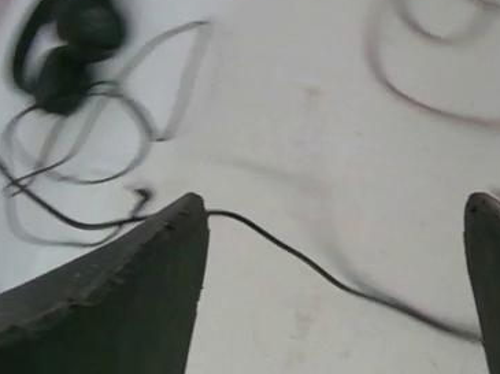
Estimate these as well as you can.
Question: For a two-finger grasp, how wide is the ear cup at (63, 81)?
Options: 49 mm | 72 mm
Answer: 49 mm

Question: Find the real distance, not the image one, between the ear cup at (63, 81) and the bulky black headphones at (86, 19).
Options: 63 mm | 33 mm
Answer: 63 mm

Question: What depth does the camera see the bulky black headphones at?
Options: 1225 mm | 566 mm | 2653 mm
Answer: 566 mm

